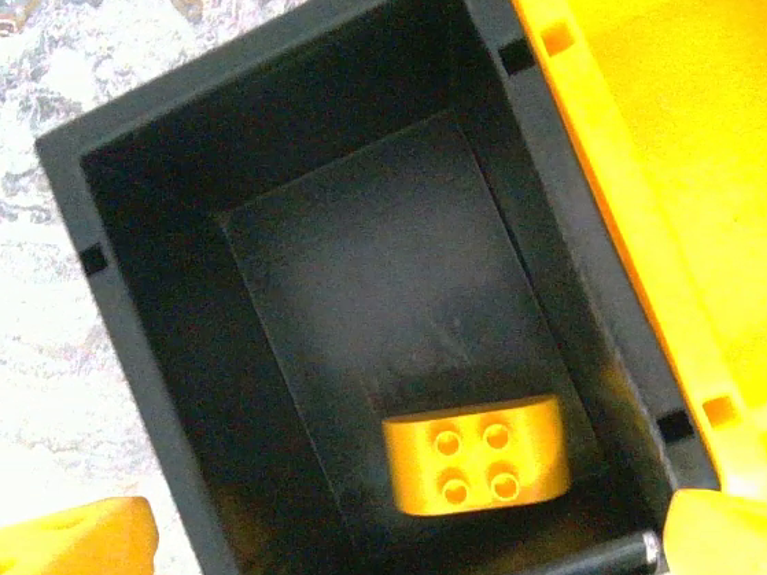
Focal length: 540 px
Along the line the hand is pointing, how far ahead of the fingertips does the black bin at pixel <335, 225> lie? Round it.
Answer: Around 13 centimeters
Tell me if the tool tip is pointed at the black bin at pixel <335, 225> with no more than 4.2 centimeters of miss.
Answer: Yes
